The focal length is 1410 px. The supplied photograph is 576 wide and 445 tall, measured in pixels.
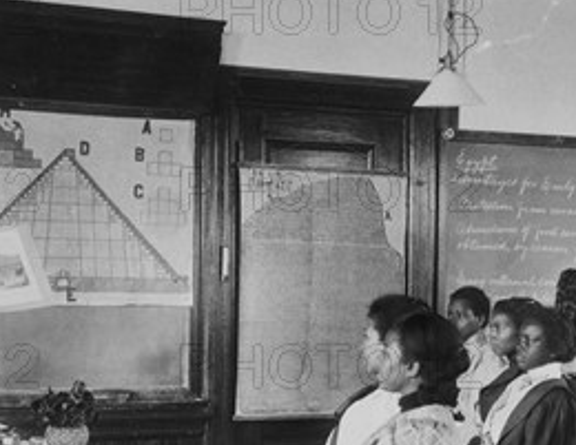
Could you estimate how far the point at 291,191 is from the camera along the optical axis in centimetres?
708

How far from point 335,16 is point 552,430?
3.08m

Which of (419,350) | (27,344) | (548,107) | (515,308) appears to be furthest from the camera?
(548,107)

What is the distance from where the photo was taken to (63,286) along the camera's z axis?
660 centimetres

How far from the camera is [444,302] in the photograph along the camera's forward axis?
7458mm

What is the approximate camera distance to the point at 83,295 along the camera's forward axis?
21.8 feet

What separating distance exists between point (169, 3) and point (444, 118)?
1.59 m

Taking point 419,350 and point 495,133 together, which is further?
point 495,133

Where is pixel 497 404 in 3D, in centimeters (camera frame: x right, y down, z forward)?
(76, 66, 504)

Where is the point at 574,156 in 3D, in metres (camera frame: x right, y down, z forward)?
(1.61, -0.38, 7.85)

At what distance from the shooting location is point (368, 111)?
7.29m

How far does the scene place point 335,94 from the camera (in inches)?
282

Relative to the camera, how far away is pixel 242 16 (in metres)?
7.03

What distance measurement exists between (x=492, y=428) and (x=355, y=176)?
2505 mm

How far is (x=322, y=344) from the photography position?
7.09 m

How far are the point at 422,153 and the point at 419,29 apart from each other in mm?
647

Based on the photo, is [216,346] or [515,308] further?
[216,346]

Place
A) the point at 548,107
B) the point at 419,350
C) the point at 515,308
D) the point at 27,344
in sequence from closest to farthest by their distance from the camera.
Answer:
the point at 419,350, the point at 515,308, the point at 27,344, the point at 548,107

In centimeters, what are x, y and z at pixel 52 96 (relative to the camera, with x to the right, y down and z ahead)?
(-106, -57, 652)

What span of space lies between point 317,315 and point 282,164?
775 mm

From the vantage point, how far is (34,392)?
649 cm

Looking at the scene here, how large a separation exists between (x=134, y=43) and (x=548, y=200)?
2.52 metres

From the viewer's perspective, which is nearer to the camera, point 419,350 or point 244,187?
point 419,350
